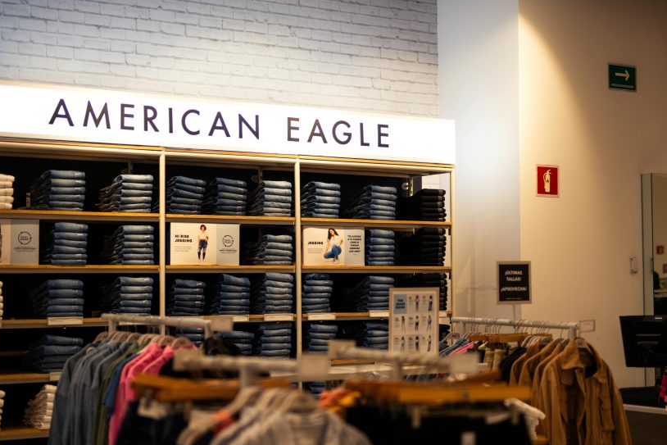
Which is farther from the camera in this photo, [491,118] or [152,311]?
[491,118]

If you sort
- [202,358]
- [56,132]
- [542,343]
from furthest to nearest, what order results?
[56,132], [542,343], [202,358]

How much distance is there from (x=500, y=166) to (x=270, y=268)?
6.76ft

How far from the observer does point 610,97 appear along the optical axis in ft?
24.6

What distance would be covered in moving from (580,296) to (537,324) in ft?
8.20

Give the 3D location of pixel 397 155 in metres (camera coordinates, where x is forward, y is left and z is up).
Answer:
(6.63, -0.45, 0.47)

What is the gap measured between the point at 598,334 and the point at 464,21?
270 cm

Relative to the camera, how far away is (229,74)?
6957 millimetres

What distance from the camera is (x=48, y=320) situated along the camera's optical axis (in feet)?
18.2

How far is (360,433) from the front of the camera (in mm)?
2631

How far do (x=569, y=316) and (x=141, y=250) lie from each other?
3.34m

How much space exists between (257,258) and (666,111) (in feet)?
12.4

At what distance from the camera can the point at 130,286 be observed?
5.78 m

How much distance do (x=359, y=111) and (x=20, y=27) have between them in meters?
2.34

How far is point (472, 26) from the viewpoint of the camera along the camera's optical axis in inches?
295

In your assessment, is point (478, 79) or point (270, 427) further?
point (478, 79)

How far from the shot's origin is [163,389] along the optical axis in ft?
9.35

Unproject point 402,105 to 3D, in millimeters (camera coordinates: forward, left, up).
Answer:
(7685, -565, 956)

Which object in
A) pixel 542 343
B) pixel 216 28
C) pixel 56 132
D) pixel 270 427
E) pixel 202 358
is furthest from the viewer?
pixel 216 28

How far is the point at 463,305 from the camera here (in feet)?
24.5

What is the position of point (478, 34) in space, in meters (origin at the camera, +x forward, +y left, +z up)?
(7.44, -1.14, 1.48)

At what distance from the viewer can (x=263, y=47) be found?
23.3ft
